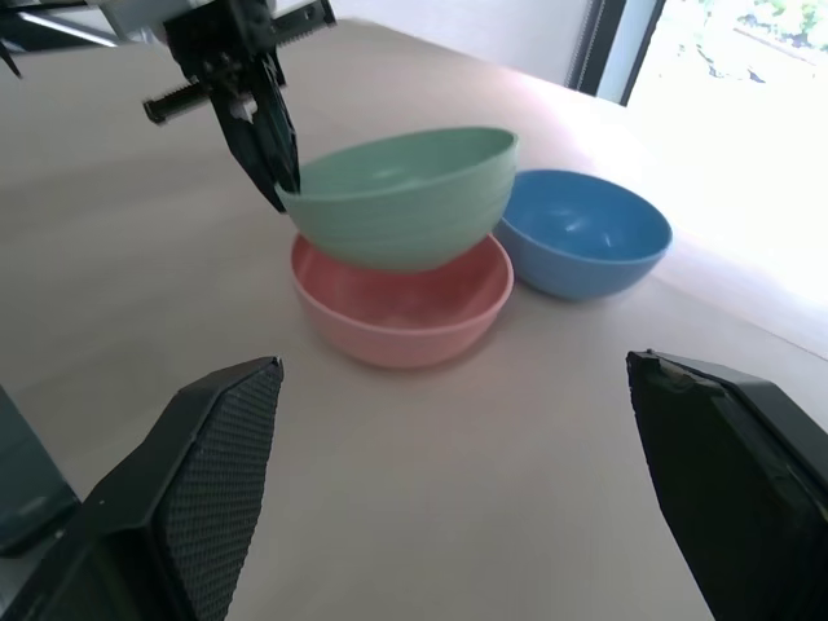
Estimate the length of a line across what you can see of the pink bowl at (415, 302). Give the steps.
Physical size ≈ 11.2 cm
Endpoints: (302, 302), (505, 302)
Size in the image = 505 - 302 = 203 px
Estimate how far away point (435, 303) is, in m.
0.331
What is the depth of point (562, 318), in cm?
35.0
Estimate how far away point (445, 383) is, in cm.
29.5
